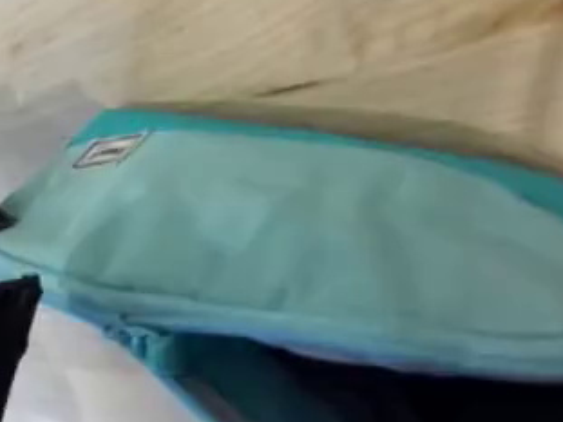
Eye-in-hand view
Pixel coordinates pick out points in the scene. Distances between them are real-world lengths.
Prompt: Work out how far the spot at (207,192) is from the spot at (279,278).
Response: 3.9cm

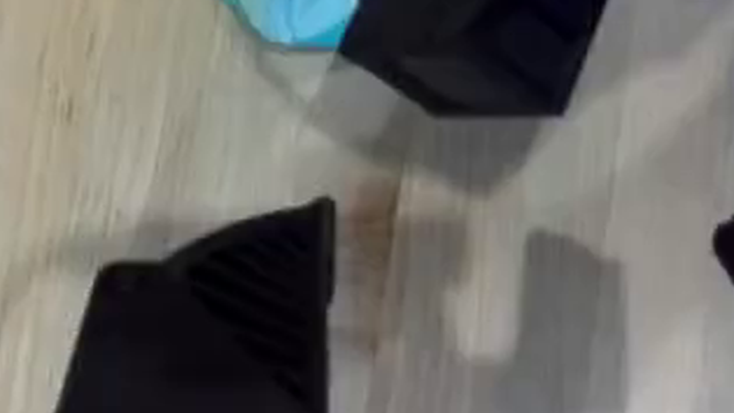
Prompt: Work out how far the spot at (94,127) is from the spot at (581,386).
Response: 23.2cm

